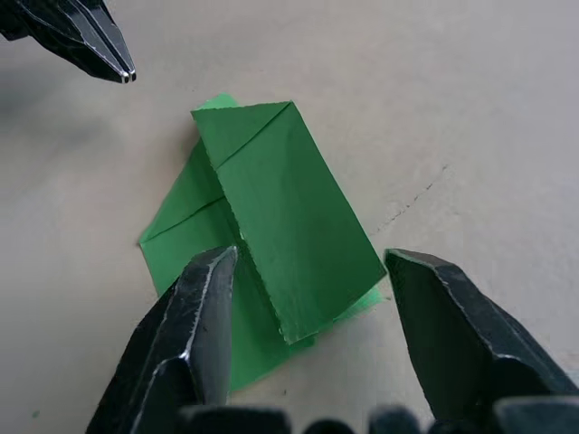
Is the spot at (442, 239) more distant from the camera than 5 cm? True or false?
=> True.
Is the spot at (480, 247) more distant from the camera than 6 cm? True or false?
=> True.
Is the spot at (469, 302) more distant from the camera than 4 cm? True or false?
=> True.
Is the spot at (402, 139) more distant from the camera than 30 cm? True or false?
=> False.
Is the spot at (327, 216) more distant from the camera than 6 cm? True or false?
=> True.
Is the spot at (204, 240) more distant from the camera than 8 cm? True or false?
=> True.
